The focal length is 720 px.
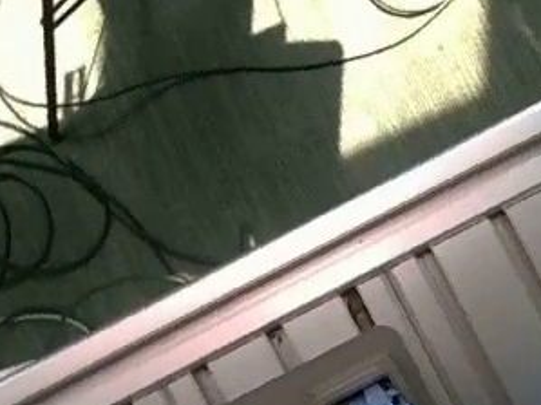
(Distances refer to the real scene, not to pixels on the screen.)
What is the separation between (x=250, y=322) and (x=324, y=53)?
3.088 feet

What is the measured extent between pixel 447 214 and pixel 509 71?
3.055 ft

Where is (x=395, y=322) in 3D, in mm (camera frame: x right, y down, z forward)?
(59, 56, 330)

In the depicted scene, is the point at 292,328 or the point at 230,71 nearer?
the point at 292,328

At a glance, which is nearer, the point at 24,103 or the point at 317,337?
the point at 317,337

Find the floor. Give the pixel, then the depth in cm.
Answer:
(199, 127), 122.9 cm

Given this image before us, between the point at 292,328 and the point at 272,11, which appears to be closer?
the point at 292,328

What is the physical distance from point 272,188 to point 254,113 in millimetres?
130

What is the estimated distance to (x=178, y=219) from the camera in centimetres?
121.0

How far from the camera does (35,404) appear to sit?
0.35 m

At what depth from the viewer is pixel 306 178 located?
3.921 ft

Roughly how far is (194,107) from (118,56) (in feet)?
0.50

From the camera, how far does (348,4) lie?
1232mm

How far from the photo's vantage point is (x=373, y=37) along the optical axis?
1.22 m

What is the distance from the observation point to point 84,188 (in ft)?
4.06

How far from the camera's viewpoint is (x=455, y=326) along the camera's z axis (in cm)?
32.9

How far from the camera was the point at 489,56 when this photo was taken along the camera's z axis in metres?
1.19

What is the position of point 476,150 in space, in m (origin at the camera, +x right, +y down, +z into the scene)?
(0.098, -0.025, 0.337)
